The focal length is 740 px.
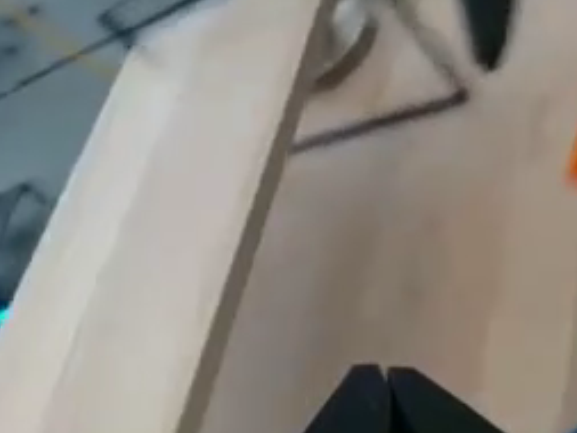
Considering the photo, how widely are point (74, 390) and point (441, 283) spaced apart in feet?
0.708

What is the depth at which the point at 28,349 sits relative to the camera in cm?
40.3

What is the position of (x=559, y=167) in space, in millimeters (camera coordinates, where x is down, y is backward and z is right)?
(-28, -426, 158)

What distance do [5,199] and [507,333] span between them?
3.068 meters

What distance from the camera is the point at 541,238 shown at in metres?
0.408

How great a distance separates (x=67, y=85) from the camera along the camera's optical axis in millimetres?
3708

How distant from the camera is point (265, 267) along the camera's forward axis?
21.93 inches

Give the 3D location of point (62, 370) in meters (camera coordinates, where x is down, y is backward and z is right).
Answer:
(0.077, -0.368, -0.112)

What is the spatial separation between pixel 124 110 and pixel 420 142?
0.204 meters

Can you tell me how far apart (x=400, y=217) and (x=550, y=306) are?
0.136 meters

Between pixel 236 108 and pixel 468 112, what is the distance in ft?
0.600

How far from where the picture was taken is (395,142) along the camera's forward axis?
0.539 metres

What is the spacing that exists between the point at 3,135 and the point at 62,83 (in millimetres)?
441

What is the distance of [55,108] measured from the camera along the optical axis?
3641 millimetres

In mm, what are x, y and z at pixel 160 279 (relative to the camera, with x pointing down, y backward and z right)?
(30, -355, -61)

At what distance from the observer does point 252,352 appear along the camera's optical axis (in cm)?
51.4

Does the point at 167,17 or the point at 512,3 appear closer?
the point at 512,3

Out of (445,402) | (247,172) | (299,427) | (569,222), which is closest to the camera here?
(445,402)

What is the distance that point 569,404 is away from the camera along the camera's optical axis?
34.3cm

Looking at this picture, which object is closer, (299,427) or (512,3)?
(512,3)

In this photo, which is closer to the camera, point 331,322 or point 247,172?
point 247,172

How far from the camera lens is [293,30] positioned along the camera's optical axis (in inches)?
15.82

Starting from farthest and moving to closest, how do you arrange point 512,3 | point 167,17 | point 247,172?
point 167,17
point 247,172
point 512,3
